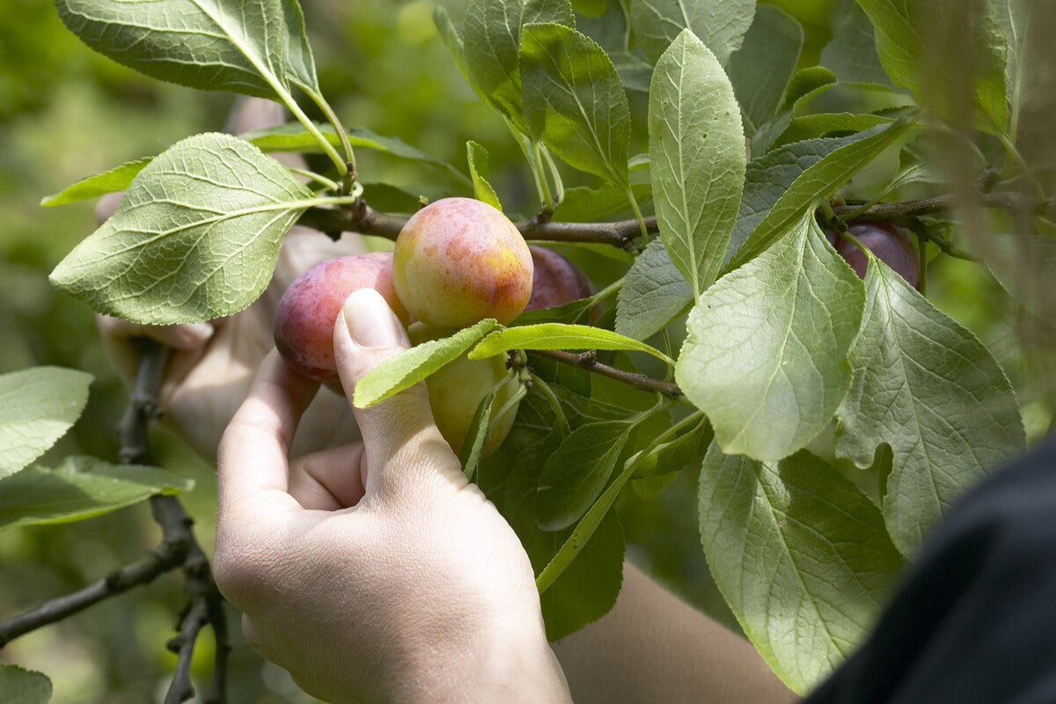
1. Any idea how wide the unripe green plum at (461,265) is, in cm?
~3.8 cm
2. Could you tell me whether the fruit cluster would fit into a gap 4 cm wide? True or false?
false
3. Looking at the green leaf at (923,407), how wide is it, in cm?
~4.6 cm
